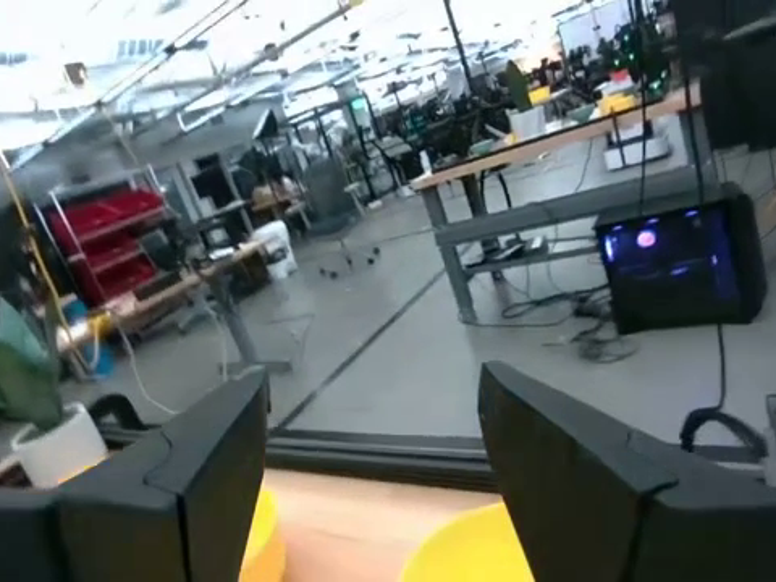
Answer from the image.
hand move to the yellow bowl at column 472, row 552: right by 0.074 meters, down by 0.179 meters, forward by 0.125 meters
